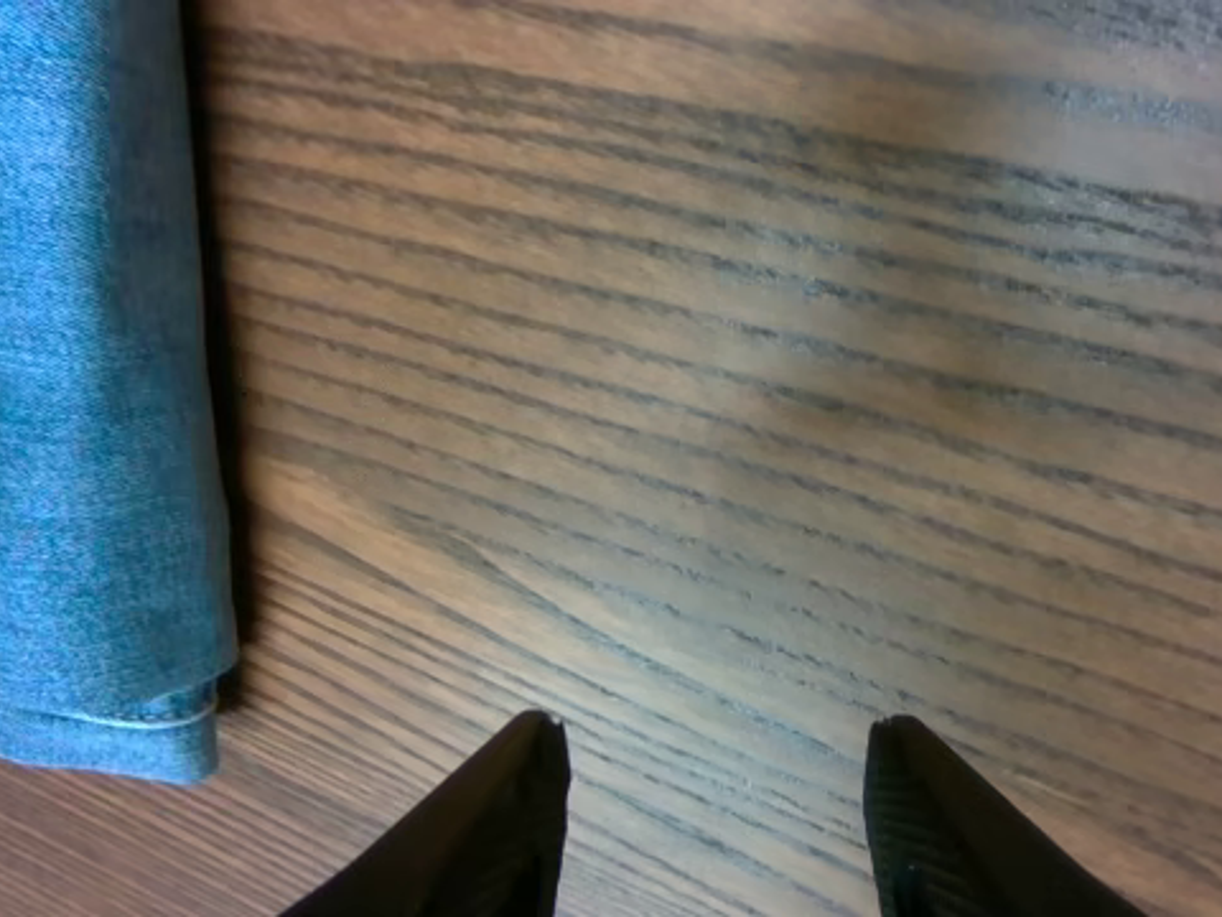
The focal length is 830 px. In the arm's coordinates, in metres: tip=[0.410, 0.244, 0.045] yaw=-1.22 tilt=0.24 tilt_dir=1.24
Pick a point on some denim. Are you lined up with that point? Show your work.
Denim: pixel (67, 523)
Spot straight below the gripper: (768, 576)
Gap right in the image ≈ -0.112 m
Gap up in the image ≈ 0.012 m
Image right, in the arm's axes = (cos(yaw), sin(yaw)) = (cos(-1.22), sin(-1.22)) = (0.344, -0.939)
Image up, in the arm's axes = (-sin(yaw), cos(yaw)) = (0.939, 0.344)
Move = gap right × image right + gap up × image up = -0.112 × (0.344, -0.939) + 0.012 × (0.939, 0.344) = (-0.027, 0.109) m
Goal = tip + move = (0.410, 0.244) + (-0.027, 0.109) = (0.383, 0.353) m
Distance to move = √((-0.027)² + 0.109²) = 0.112 m
Lined up (within 0.02 m)? 0.112 ≥ 0.02, so no
